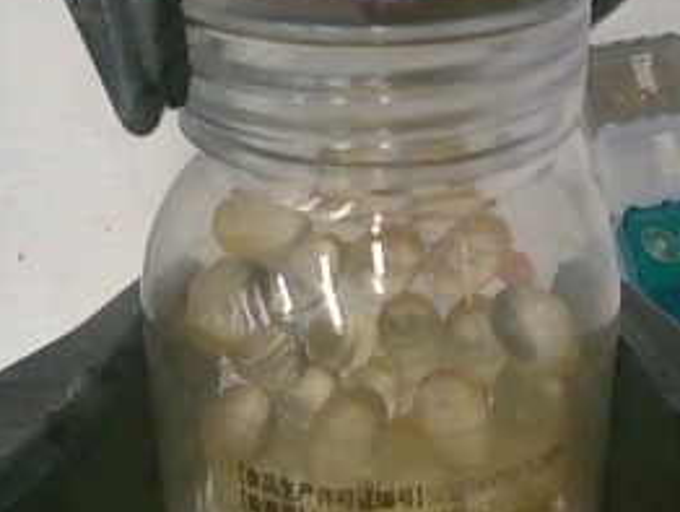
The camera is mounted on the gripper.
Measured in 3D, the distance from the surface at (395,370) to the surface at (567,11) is 3.4cm.
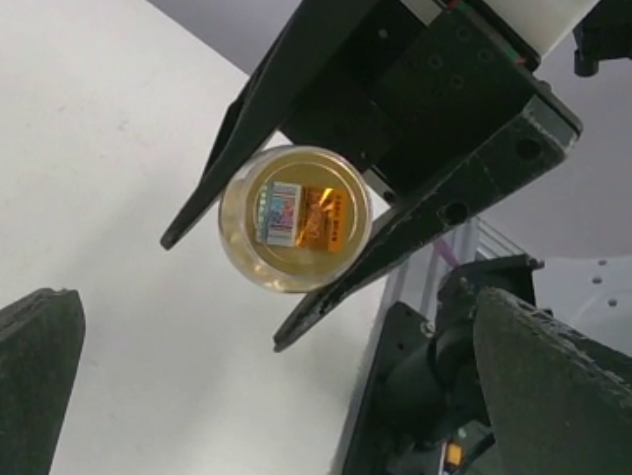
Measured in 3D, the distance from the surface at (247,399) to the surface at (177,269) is 10.4cm.
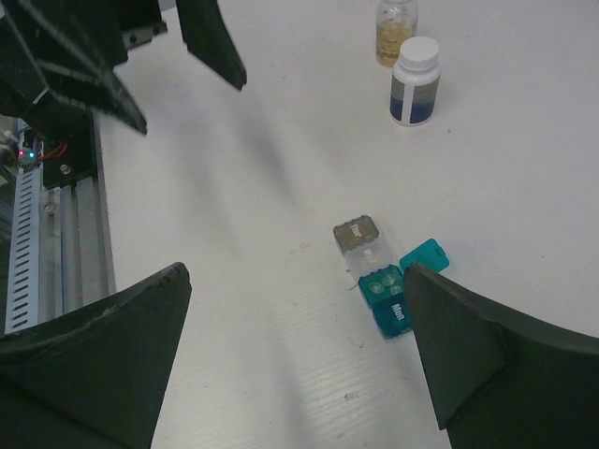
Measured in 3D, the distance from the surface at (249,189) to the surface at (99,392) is 34.8cm.
